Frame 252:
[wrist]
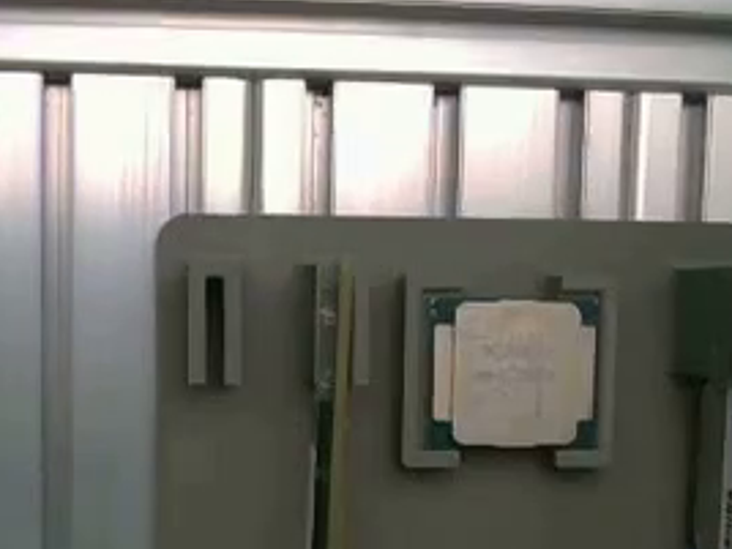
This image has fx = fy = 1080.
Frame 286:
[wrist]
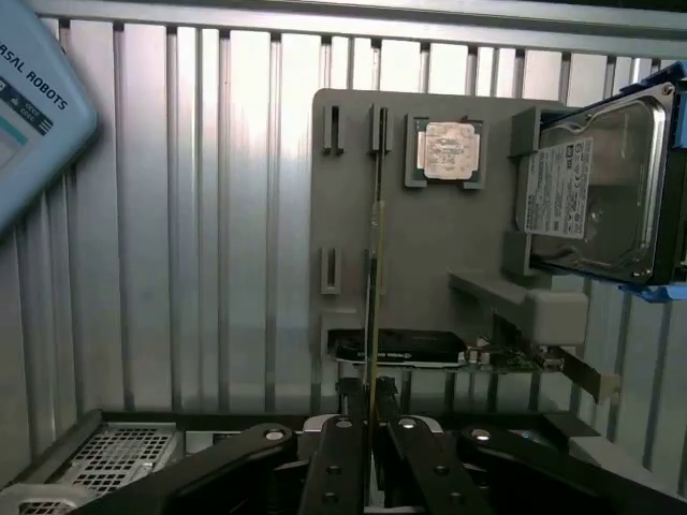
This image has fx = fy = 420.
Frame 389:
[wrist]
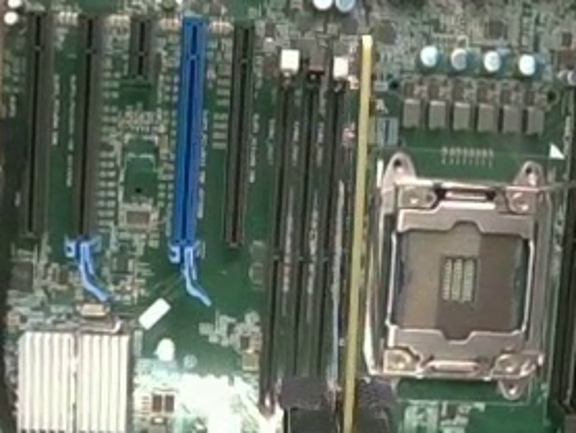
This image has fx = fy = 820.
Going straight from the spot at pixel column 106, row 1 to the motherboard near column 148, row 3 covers 1.7 centimeters.
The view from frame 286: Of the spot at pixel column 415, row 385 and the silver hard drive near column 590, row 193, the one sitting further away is the spot at pixel column 415, row 385.
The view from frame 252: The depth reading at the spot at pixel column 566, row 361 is 32.5 centimeters.
